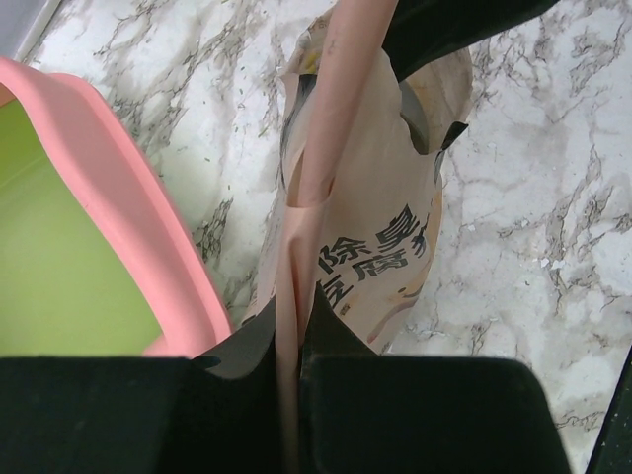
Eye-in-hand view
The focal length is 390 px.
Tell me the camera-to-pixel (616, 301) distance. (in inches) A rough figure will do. around 13 in
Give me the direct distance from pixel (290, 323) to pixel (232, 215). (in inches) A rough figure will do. around 12 in
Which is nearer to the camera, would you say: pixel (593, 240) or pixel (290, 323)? pixel (290, 323)
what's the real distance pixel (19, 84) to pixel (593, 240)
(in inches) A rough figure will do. around 19 in
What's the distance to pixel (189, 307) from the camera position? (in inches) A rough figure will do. around 11 in
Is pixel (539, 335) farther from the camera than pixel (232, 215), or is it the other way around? pixel (232, 215)
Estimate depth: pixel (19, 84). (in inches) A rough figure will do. around 11 in
